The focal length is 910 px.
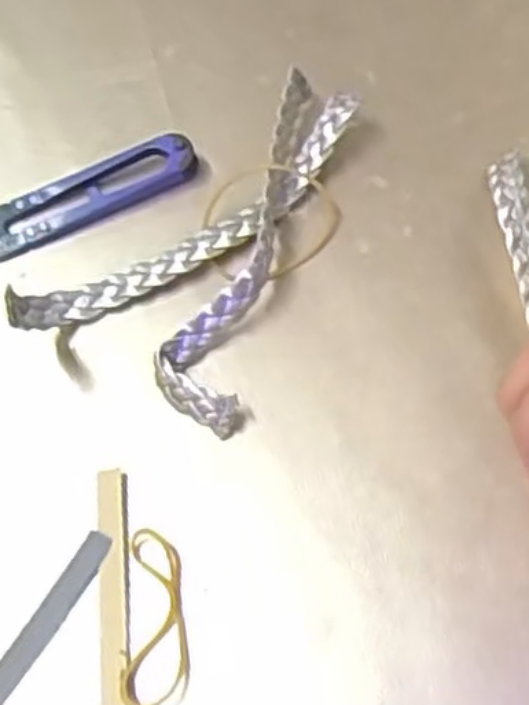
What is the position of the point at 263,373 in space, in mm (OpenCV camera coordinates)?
(0, 8, 314)

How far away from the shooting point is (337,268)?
12.93 inches

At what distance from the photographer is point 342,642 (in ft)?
0.868

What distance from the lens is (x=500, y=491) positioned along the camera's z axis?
0.278 metres

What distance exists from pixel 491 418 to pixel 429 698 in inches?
3.62

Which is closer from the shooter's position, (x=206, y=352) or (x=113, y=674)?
(x=113, y=674)

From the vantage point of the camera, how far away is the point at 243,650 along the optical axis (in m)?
0.270

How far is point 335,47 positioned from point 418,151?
63 mm

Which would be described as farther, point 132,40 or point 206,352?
point 132,40

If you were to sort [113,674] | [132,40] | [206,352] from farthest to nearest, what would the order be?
[132,40] → [206,352] → [113,674]

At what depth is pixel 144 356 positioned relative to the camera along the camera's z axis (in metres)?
0.331

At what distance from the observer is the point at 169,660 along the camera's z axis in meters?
0.269

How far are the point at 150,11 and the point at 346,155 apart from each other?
12.2 cm

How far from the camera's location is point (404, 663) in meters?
0.258

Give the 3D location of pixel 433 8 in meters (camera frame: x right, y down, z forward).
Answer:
(0.072, -0.144, 0.387)

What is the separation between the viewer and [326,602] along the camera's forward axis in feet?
0.893

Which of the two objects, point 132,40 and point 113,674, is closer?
point 113,674

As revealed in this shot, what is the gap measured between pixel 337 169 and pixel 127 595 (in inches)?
6.76

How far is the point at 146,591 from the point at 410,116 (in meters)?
0.207

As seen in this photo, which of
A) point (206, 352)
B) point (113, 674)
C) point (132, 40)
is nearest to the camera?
point (113, 674)

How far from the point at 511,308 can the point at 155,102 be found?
0.556ft

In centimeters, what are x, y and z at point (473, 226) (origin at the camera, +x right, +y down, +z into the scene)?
(7.7, -4.6, 32.9)

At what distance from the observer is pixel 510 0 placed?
1.245 feet
